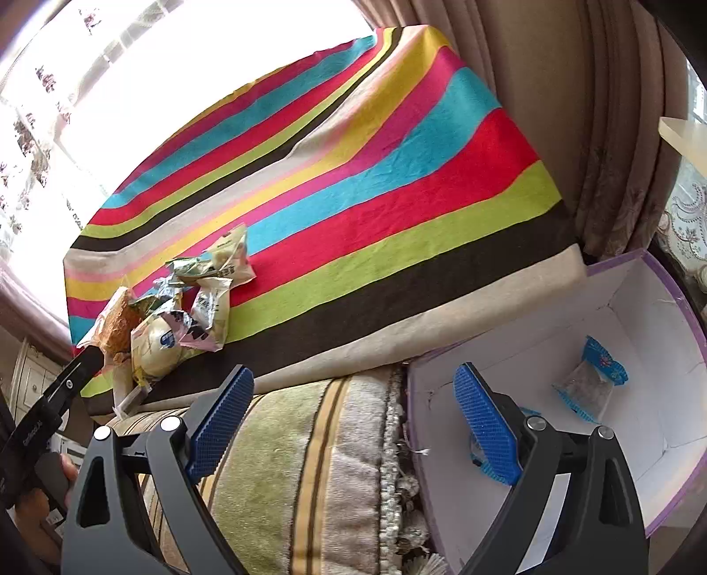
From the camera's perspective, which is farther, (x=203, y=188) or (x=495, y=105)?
(x=203, y=188)

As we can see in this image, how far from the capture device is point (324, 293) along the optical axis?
9.52 inches

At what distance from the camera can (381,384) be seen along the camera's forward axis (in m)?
0.19

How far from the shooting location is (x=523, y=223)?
20.6cm

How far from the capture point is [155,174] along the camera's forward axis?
1.708 feet

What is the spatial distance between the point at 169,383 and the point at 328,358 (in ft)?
0.69

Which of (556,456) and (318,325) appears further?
(318,325)

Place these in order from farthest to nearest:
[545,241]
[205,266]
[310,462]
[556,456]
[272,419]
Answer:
[205,266] → [545,241] → [272,419] → [310,462] → [556,456]

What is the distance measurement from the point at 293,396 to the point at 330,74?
602 mm

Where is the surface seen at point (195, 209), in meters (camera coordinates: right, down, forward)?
(-0.321, -0.170, 0.462)

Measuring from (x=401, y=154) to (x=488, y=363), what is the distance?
269 millimetres

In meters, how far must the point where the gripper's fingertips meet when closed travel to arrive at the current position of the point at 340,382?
0.07

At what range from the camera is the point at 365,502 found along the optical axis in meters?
0.12

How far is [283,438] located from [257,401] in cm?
5.3

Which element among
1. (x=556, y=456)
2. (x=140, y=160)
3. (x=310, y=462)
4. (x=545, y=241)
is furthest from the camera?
(x=140, y=160)

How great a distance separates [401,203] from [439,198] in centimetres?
4.0

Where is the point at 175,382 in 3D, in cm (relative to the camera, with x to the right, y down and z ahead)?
(-20.5, 10.0, 24.9)

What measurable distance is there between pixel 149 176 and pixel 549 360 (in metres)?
0.91

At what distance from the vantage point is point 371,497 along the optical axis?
12.1 centimetres

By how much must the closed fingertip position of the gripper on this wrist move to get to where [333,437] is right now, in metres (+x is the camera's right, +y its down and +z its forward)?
(-0.014, 0.052, 0.023)

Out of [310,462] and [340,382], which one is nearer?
[310,462]

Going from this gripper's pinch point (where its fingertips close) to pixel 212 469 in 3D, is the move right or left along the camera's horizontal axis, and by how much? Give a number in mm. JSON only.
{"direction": "left", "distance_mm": 46}

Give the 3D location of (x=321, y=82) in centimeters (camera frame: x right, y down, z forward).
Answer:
(-7.0, -44.9, 44.8)

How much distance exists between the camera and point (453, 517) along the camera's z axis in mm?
183

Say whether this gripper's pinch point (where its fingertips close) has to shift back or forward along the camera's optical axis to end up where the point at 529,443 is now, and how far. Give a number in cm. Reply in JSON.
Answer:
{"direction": "back", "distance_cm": 7.0}

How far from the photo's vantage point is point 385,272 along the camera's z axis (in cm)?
23.1

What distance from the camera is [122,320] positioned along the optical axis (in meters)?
0.26
